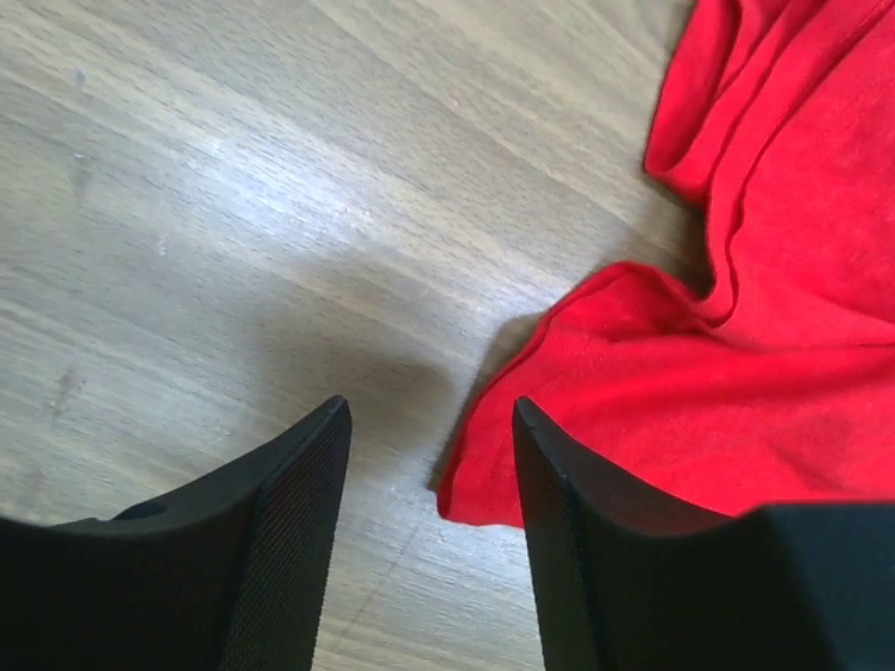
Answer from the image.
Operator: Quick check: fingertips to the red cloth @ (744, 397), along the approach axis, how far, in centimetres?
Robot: 2.5 centimetres in the pointing direction.
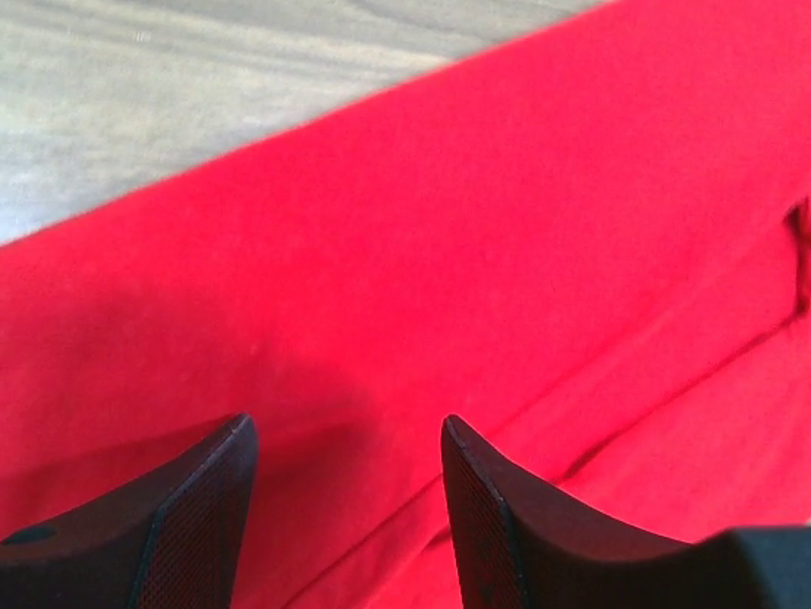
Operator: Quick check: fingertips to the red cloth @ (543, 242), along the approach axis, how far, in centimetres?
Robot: 7.1 centimetres in the pointing direction.
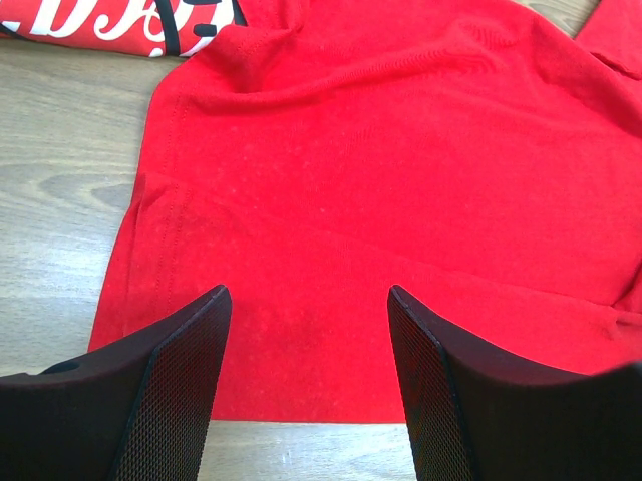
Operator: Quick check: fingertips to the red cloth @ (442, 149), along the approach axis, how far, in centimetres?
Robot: 16.4 centimetres in the pointing direction.
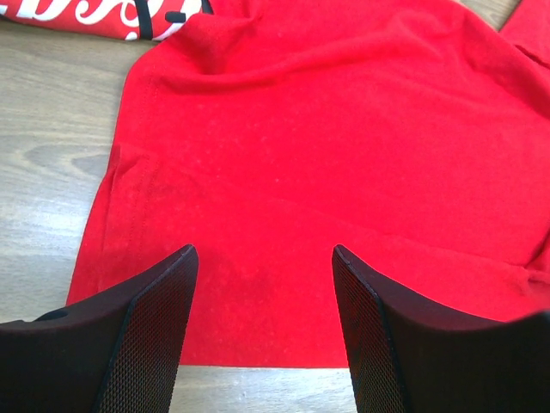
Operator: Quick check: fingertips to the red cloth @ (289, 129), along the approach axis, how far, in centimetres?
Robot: 12.8 centimetres in the pointing direction.
